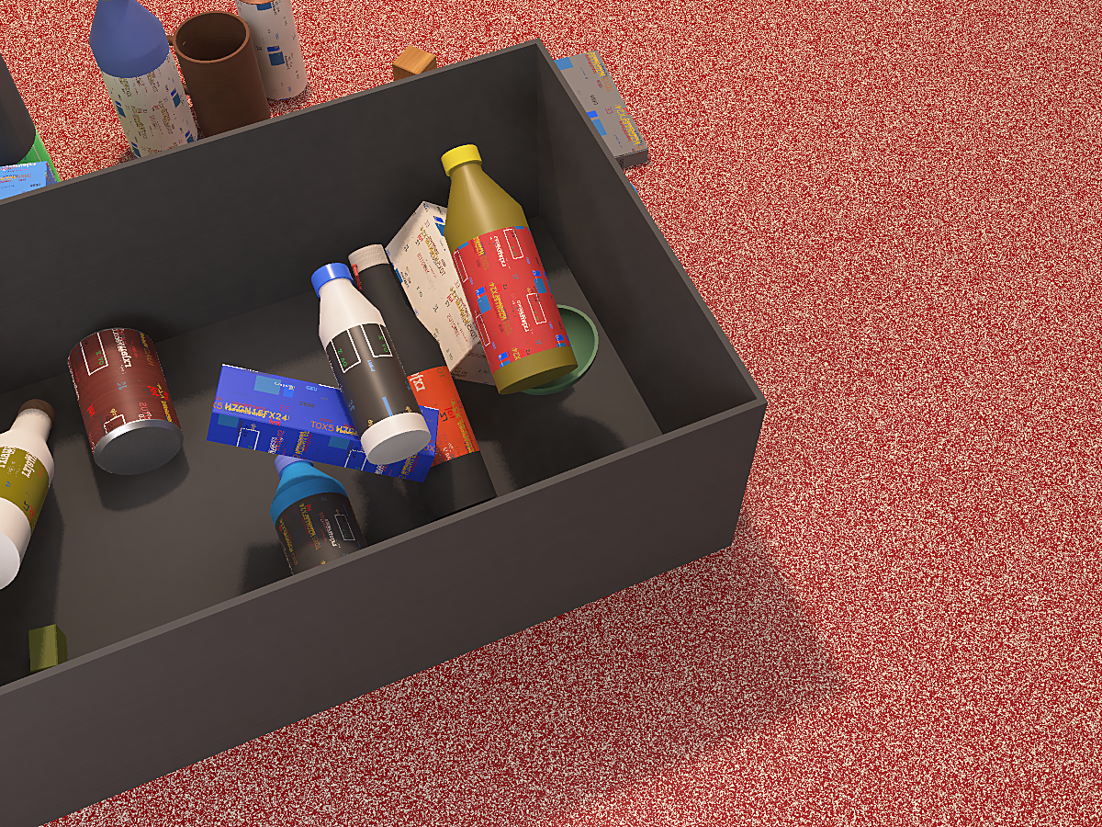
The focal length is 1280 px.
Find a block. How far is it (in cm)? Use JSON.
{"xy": [46, 648], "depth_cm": 98.8}
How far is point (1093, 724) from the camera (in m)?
0.983
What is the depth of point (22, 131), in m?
1.083
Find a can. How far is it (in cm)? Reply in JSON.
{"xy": [124, 402], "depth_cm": 105.4}
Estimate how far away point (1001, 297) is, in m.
1.205
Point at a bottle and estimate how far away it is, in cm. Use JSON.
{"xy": [432, 389], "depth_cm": 103.3}
